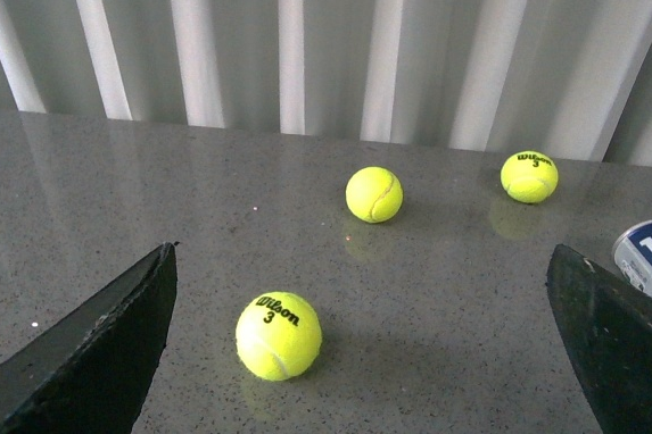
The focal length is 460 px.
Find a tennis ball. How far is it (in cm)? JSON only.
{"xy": [278, 326], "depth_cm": 34.2}
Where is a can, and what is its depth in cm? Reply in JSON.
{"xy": [648, 251], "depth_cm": 36.7}
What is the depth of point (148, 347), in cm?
8.6
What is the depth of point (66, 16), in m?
0.702
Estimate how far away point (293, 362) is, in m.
0.340
